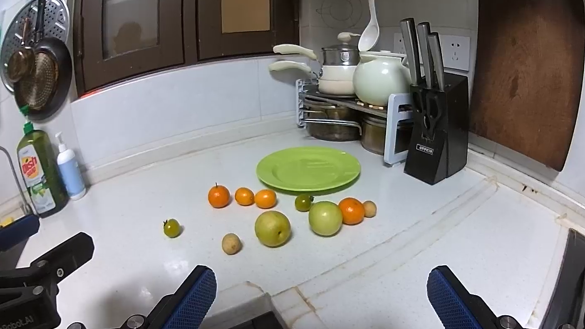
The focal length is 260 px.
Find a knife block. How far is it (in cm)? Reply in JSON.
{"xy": [437, 137], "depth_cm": 46.7}
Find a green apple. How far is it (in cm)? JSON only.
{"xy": [325, 218], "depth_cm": 34.7}
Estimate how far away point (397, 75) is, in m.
0.502
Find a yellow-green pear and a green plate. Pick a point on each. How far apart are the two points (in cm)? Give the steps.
Yellow-green pear: at (273, 228), depth ~ 32.6 cm
Green plate: at (308, 170), depth ~ 55.1 cm
Difference across the image ~ 9.8 cm
Depth difference = 55.1 - 32.6 = 22.5 cm
Distance = sqrt(difference across the image**2 + depth difference**2) = sqrt(9.8**2 + 22.5**2) = 24.5 cm
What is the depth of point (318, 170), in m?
0.552
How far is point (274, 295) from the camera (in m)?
0.274
